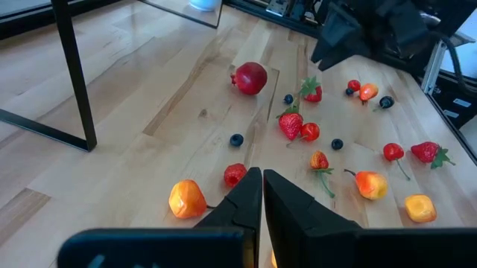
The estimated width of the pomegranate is 4.9 centimeters.
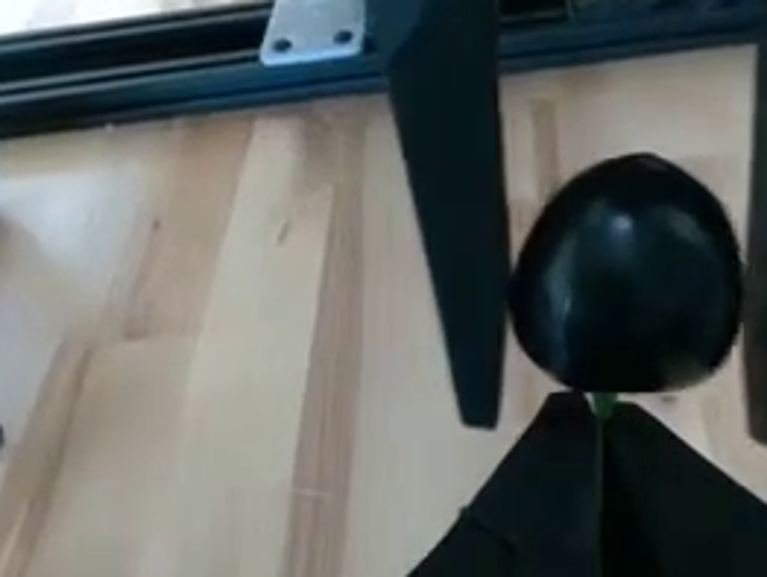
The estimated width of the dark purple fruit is 2.3 centimeters.
